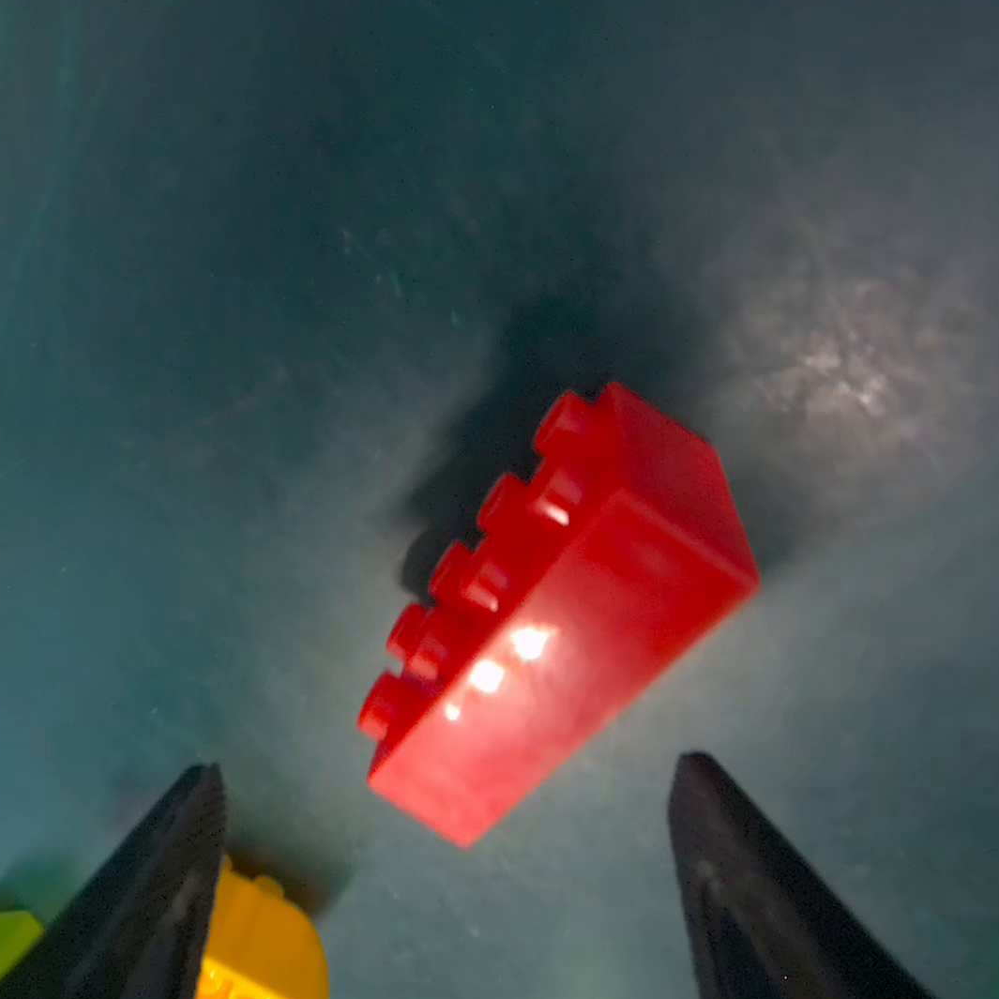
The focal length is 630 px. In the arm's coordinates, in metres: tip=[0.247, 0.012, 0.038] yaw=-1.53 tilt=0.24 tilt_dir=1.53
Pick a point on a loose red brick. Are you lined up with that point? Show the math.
Loose red brick: pixel (562, 618)
Going straight down, the gripper lands at: (452, 814)
Gap right in the picture ≈ 0.012 m
Gap up in the picture ≈ 0.037 m
Picture right, in the arm's axes = (cos(yaw), sin(yaw)) = (cos(-1.53), sin(-1.53)) = (0.041, -0.999)
Picture up, in the arm's axes = (-sin(yaw), cos(yaw)) = (0.999, 0.041)
Move = gap right * picture right + gap up * picture up = 0.012 * (0.041, -0.999) + 0.037 * (0.999, 0.041) = (0.037, -0.010) m
Goal = tip + move = (0.247, 0.012) + (0.037, -0.010) = (0.284, 0.002) m
Distance to move = sqrt(0.037^2 + (-0.010)^2) = 0.038 m
Lined up (within 0.02 m)? 0.038 >= 0.02, so no
